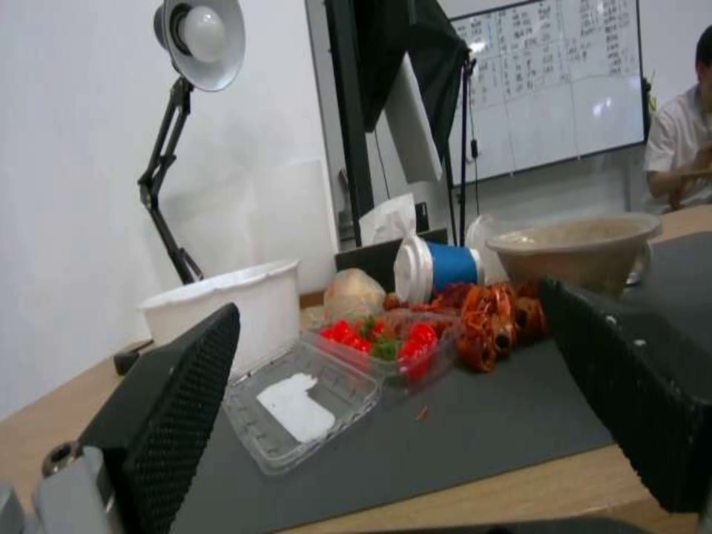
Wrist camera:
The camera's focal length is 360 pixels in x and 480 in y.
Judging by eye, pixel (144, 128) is 76.7 centimetres from the camera.
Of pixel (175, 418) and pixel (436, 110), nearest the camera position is pixel (175, 418).
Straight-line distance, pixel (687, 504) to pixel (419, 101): 130.3 centimetres.
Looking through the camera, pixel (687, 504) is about 7.4 centimetres away.
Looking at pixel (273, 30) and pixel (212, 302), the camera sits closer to pixel (212, 302).
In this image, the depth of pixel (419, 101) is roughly 127.2 centimetres.
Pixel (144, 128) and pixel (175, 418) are 84.1 centimetres apart.
